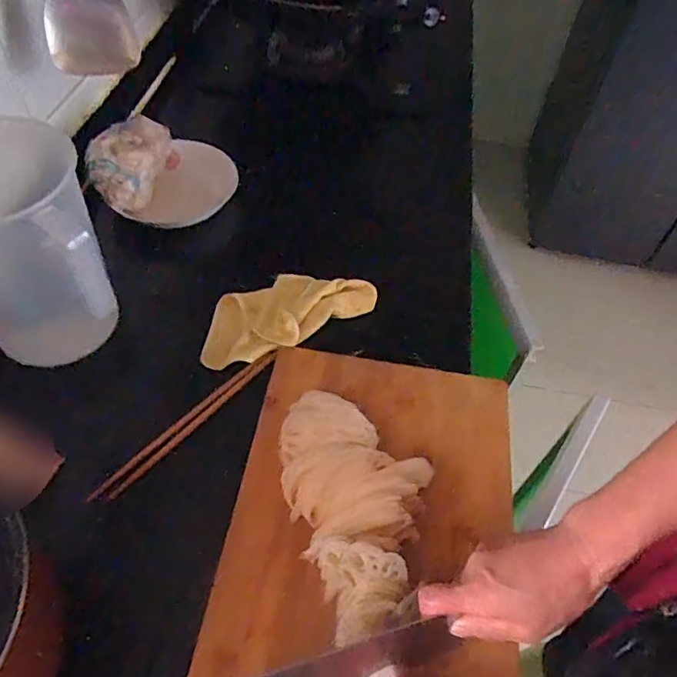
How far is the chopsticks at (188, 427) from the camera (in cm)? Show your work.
Edge pixels: (97, 500), (275, 349)
True span ≈ 24.0 cm
Span in pixels = √((275 - 97)² + (500 - 349)²) = 233 px
Focal length ≈ 550 px
Distance = focal length × true span / span in pixels = 550 × 24.0 / 233 = 56.7 cm
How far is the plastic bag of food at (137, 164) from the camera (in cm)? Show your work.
Edge pixels: (163, 125), (106, 203)
True span ≈ 13.0 cm
Span in pixels = √((163 - 106)² + (203 - 125)²) = 97 px
Distance = focal length × true span / span in pixels = 550 × 13.0 / 97 = 73.7 cm
